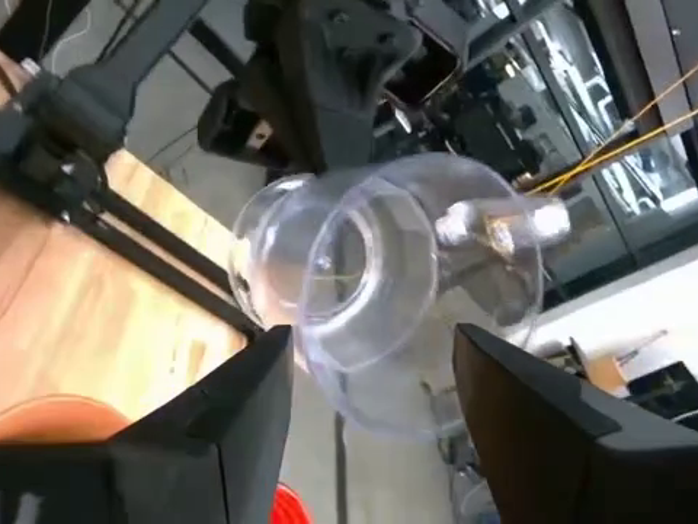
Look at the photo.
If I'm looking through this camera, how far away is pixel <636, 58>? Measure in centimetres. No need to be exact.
316 centimetres
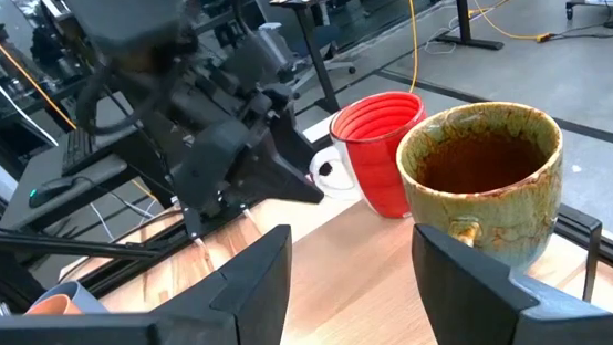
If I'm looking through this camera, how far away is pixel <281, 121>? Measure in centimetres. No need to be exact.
30 centimetres
